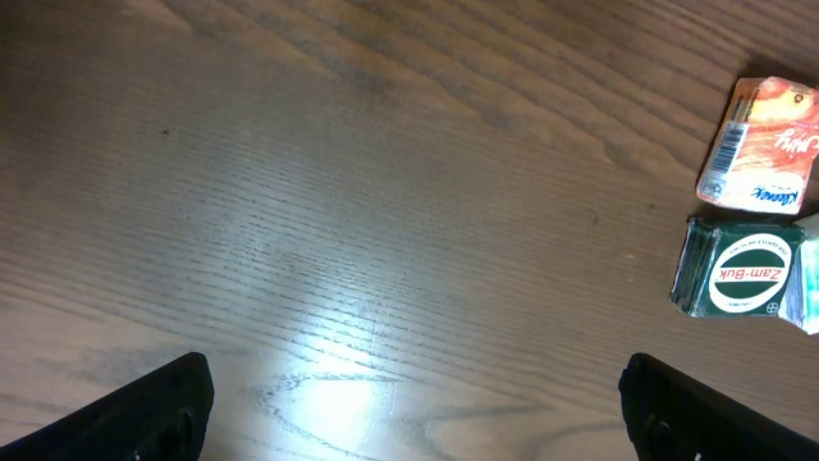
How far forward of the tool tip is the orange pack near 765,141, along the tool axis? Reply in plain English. About 163 millimetres, forward only.
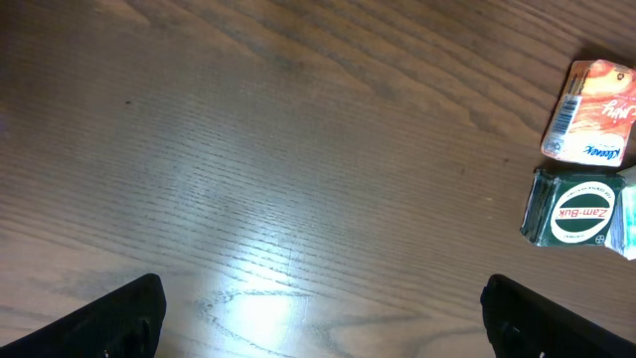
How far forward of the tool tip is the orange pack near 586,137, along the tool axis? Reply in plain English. About 160 millimetres, forward only.
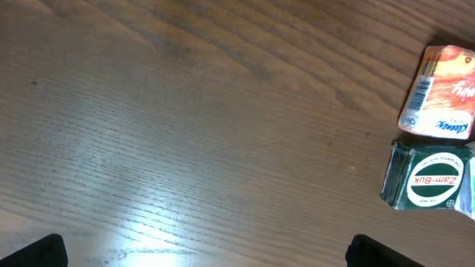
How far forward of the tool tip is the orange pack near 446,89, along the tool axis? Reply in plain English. About 163 millimetres, forward only.
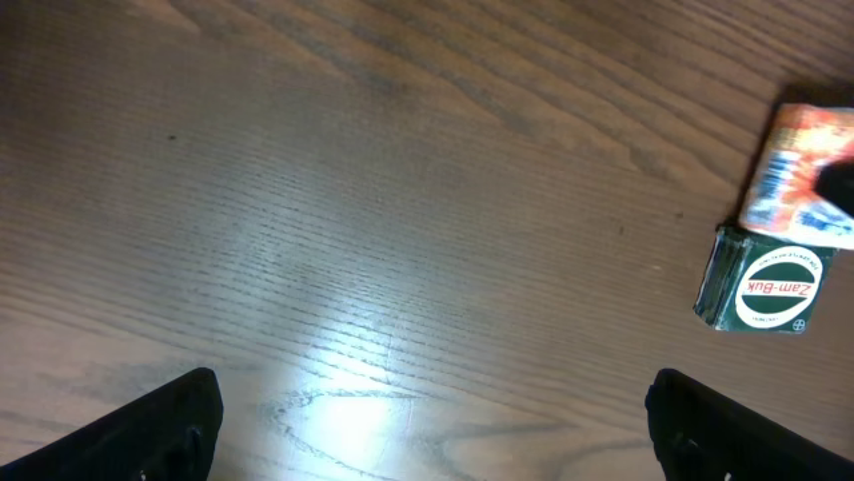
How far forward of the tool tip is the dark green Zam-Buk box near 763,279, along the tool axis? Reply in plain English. About 153 millimetres, forward only.
